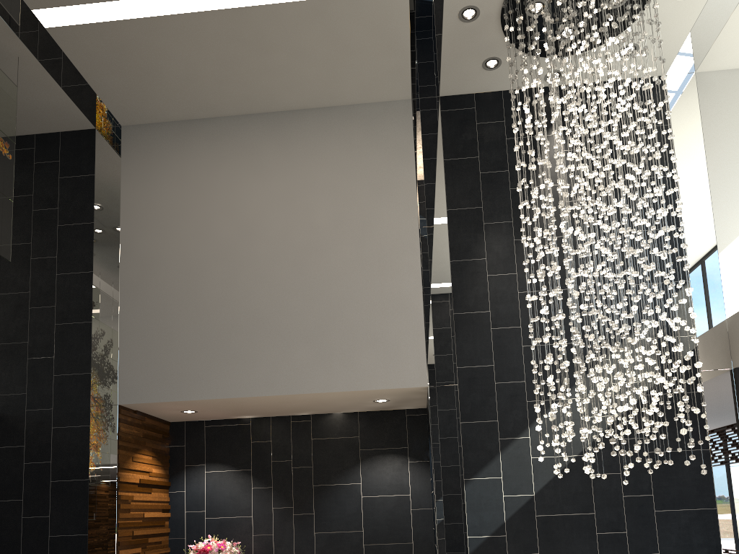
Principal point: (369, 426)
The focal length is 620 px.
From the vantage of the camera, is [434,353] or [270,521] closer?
[434,353]

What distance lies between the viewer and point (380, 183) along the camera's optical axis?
6.55 meters

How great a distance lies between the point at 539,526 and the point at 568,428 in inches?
65.5

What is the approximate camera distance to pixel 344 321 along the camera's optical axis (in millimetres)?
6382

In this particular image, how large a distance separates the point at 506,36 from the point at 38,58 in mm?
4395

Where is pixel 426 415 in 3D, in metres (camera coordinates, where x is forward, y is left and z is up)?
(7.48, -0.69, 0.13)

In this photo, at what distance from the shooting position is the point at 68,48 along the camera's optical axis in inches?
226

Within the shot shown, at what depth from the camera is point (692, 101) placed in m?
6.39

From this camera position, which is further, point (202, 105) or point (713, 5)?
point (202, 105)

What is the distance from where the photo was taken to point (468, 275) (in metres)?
6.34

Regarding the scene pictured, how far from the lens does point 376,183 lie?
21.5ft

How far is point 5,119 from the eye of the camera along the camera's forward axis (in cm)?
556

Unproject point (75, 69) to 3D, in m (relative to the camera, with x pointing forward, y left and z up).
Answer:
(6.01, 2.84, 3.45)

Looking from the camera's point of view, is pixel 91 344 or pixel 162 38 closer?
pixel 162 38

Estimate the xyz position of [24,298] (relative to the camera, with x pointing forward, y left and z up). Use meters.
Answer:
(6.71, 3.72, 1.38)

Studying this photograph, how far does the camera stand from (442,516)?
6037mm

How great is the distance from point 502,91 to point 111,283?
463 cm

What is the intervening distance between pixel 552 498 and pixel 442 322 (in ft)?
6.72

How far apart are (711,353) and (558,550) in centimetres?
243

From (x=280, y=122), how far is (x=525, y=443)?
4.31 meters

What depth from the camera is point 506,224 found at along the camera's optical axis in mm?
6380
